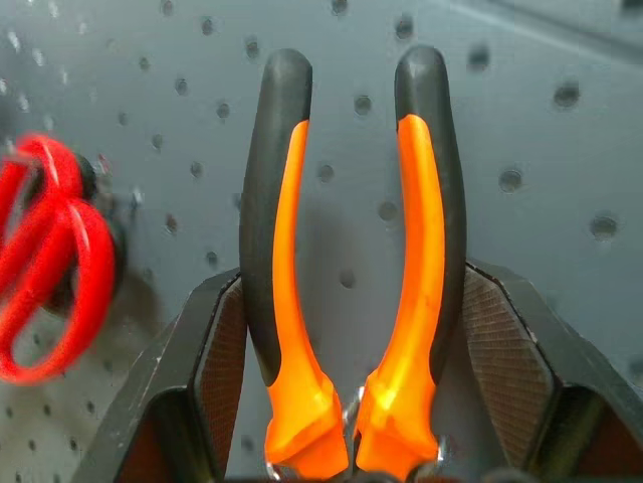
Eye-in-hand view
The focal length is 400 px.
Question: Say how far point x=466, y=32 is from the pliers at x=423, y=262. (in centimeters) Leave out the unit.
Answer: 6.5

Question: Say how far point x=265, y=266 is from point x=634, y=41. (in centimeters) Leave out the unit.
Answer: 9.8

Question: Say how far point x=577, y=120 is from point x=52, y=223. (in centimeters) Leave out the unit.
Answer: 17.6

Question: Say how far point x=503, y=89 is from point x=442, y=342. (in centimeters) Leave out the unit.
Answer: 6.6

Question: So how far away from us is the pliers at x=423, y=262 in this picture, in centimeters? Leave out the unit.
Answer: 8.4

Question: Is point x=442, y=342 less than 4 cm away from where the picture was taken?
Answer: No.

